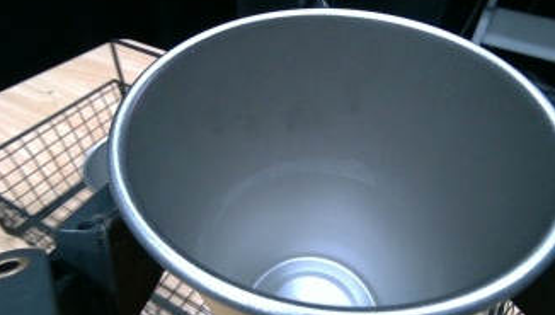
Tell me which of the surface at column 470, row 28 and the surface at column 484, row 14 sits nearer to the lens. The surface at column 484, row 14.
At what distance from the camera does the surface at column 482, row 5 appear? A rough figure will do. Approximately 1.6 metres.
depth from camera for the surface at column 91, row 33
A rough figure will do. Approximately 1.1 metres.
